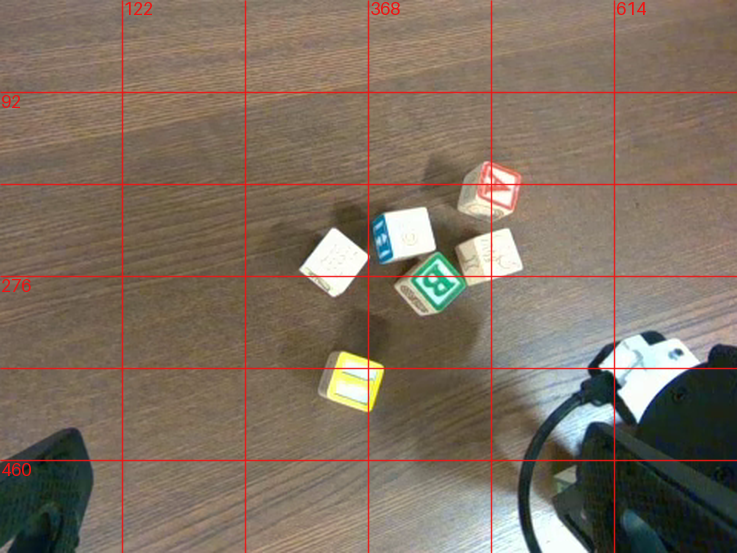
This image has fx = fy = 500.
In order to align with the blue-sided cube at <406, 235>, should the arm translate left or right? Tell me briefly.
Right for the blue-sided cube at <406, 235>.

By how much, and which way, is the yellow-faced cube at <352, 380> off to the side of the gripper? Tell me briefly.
Roughly 0.4in to the right.

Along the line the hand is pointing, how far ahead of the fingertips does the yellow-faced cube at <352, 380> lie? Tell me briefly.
Roughly 7.0in ahead of the tips.

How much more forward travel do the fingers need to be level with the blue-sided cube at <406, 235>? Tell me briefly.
Something like 9.4in.

